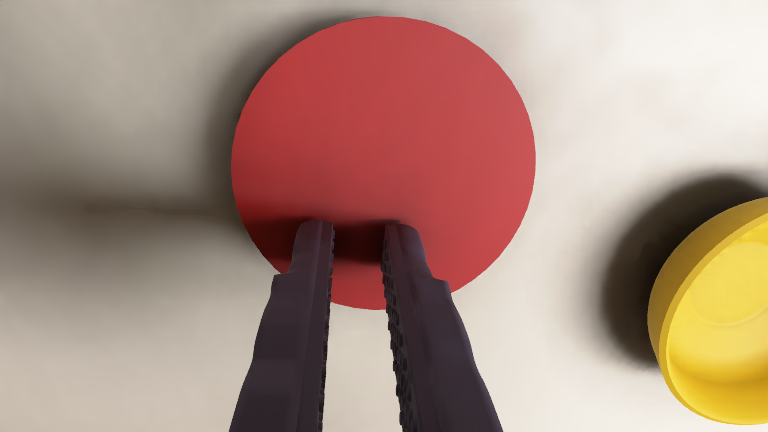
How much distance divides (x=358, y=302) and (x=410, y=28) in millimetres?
95

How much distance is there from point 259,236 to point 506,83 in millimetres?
95

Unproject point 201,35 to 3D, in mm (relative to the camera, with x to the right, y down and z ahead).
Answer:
(-62, -61, 167)

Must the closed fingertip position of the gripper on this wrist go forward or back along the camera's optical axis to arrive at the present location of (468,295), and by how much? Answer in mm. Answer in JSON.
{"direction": "forward", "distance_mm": 45}

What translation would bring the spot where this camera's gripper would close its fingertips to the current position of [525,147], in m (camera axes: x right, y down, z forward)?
(0.055, -0.032, -0.005)

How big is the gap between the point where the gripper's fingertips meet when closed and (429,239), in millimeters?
25

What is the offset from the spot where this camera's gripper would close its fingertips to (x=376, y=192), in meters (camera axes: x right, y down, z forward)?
(0.006, -0.018, -0.003)

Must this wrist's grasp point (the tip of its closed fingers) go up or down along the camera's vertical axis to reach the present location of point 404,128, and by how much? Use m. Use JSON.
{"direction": "up", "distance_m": 0.038}

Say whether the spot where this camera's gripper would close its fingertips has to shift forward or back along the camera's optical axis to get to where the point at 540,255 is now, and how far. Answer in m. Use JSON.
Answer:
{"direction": "forward", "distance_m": 0.040}

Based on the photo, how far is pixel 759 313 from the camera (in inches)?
8.57

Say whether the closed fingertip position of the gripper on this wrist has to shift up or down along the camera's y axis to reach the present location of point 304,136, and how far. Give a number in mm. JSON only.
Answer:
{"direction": "up", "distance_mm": 35}

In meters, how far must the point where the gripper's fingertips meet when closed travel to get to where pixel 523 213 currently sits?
0.058

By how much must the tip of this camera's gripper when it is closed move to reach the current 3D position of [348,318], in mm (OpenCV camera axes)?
(-6, 34, 45)

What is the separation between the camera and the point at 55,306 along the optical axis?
0.201 m

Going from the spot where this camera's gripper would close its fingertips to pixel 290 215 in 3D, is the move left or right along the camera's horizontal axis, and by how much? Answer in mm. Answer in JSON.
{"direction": "left", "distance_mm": 22}

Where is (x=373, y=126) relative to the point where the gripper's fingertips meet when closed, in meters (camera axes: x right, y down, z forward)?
(0.005, -0.038, -0.011)

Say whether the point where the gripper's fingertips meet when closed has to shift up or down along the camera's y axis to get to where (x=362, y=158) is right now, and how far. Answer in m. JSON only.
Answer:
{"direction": "up", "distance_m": 0.028}

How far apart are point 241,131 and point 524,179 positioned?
9.3cm

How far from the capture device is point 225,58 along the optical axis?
0.170 m

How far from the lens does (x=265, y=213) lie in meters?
0.165
